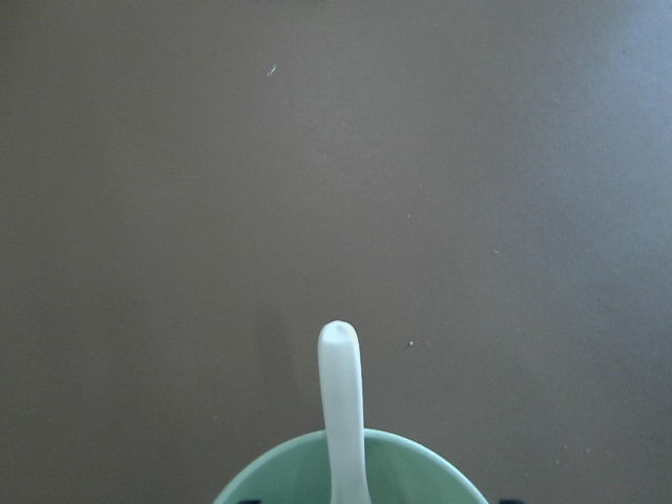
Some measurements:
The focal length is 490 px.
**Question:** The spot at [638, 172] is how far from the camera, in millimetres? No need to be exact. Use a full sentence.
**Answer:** The spot at [638, 172] is at a depth of 309 mm.

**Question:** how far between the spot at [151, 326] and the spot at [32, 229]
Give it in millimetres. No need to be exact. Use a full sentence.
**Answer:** A straight line from the spot at [151, 326] to the spot at [32, 229] would be 103 mm long.

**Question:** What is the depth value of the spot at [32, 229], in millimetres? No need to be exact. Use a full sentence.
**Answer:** The distance from the camera to the spot at [32, 229] is 299 mm.

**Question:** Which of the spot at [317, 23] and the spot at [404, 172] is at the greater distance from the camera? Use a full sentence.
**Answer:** Of the spot at [317, 23] and the spot at [404, 172], the more distant from the viewpoint is the spot at [317, 23].

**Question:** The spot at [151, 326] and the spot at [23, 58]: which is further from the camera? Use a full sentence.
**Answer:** Out of the spot at [151, 326] and the spot at [23, 58], the one further from the camera is the spot at [23, 58].

